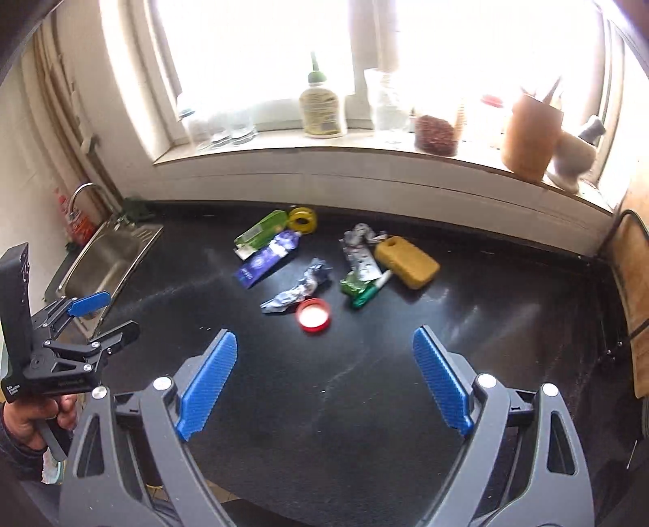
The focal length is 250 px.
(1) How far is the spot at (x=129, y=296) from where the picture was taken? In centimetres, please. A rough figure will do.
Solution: Somewhere near 46 cm.
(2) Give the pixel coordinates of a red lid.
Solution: (x=313, y=315)
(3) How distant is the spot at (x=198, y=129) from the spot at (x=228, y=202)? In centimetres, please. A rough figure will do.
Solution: About 20 cm, straight-line.
